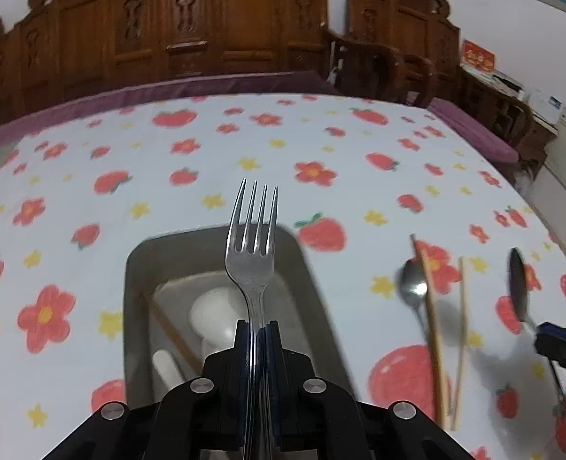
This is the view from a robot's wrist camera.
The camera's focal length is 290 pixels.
The depth of the point at (301, 323) is 21.3 cm.
Between the point at (186, 104) and the point at (417, 281), the one that lies farther from the camera is the point at (186, 104).
Along the camera's viewing axis, the point at (313, 143) is 42.7 cm out.
Of the two, the point at (409, 446) and the point at (271, 346), the one nearest the camera is the point at (409, 446).
In this image, the depth of the point at (87, 264) is roughly 23.0 cm.
